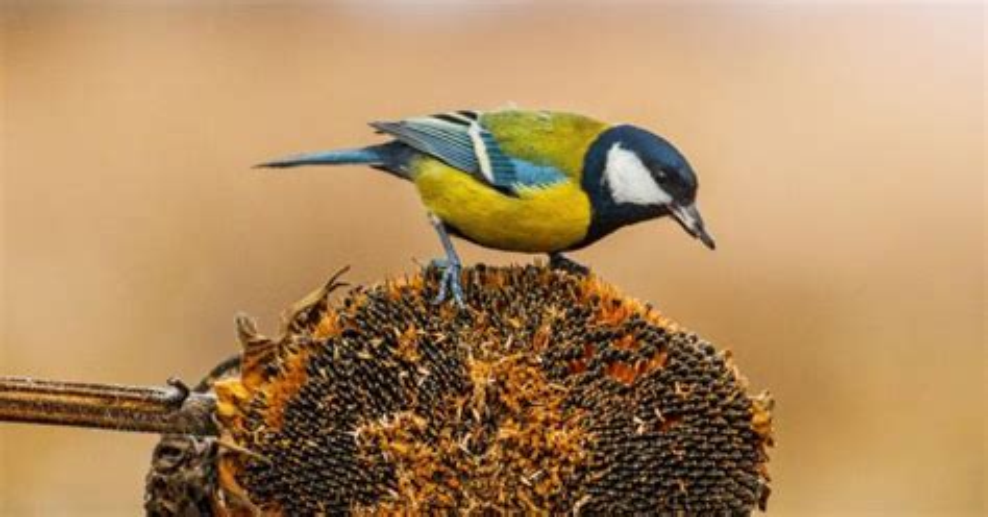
### how long the bird at x=528, y=180 in real life
I need it in m.
0.128m

### How far does the camera sit from the bird at x=528, y=180? I need it in m.
0.719m

